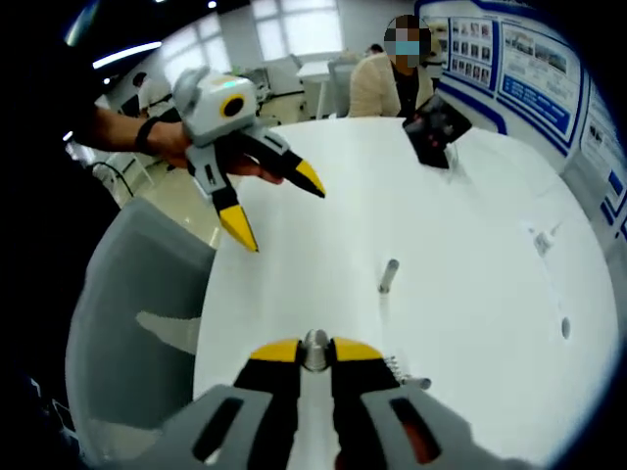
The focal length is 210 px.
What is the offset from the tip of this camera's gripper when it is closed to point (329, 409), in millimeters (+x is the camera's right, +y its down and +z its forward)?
(9, 110, 35)

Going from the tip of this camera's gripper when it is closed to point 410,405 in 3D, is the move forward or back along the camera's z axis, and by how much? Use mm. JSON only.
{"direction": "back", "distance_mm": 81}

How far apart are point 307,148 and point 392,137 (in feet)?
0.716

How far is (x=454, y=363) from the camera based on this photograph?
164 millimetres

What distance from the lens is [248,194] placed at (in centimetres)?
36.9

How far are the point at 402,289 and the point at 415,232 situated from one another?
93 mm

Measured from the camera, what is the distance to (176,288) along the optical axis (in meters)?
0.259

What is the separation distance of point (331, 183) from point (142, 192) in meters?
3.470

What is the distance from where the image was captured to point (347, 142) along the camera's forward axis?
0.447 m

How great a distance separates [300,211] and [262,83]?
264.5cm

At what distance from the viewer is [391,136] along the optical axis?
17.80 inches

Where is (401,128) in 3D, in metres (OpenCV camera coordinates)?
(0.238, -0.322, 0.481)

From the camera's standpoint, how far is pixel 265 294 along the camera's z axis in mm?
248

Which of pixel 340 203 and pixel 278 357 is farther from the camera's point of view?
pixel 340 203

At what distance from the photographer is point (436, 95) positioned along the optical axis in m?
0.365

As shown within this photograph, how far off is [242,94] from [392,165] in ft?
1.047

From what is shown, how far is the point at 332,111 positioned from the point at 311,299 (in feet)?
6.446

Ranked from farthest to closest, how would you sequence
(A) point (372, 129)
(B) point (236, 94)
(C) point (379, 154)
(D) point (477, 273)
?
(A) point (372, 129), (C) point (379, 154), (D) point (477, 273), (B) point (236, 94)

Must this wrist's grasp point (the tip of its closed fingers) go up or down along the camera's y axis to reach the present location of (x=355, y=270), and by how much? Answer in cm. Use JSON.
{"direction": "up", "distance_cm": 2.7}

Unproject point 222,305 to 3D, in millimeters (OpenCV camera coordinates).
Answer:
(-124, 83, 243)

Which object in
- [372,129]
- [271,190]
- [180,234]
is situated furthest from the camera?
[372,129]

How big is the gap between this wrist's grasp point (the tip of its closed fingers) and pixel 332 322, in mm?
97

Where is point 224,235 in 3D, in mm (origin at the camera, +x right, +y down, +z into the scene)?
(-151, -12, 315)

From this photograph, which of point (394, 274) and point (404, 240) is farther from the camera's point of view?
point (404, 240)

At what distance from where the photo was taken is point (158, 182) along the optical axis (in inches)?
92.91

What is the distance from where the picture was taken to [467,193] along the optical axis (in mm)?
311

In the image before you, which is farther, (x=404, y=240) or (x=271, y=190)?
(x=271, y=190)
